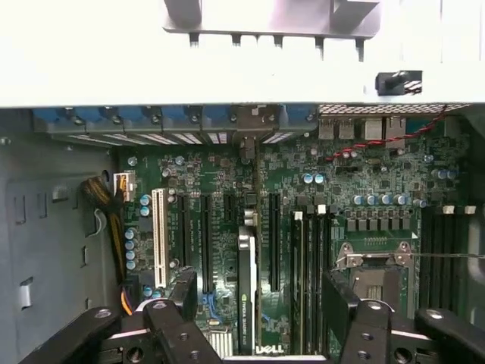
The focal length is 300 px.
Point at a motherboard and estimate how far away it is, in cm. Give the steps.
Location: (270, 220)
Edge pixels: (126, 252), (424, 229)
Size in pixels = √((424 − 126)² + (252 − 229)²) = 299 px
Real size ≈ 27.4 cm
Depth = focal length × real size ÷ size in pixels = 300 × 27.4 ÷ 299 = 27.5 cm
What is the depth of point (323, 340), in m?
0.279
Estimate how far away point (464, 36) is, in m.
0.289
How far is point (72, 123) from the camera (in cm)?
15.4
